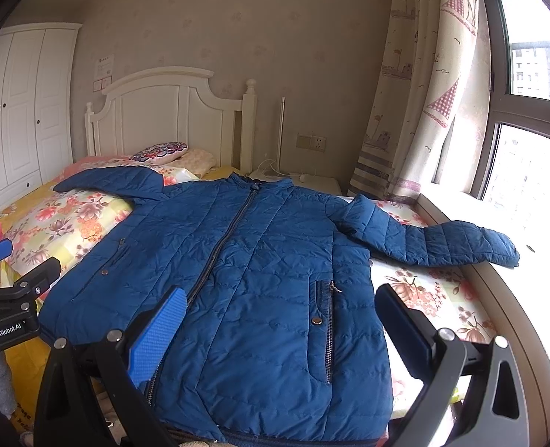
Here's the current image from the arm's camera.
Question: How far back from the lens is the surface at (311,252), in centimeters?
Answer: About 38.6 centimeters.

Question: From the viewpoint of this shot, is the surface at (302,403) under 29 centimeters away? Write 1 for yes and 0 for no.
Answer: 1

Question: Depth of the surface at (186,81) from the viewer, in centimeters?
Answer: Maybe 115.3 centimeters.

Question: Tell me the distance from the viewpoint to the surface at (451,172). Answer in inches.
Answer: Depth: 29.6 inches.

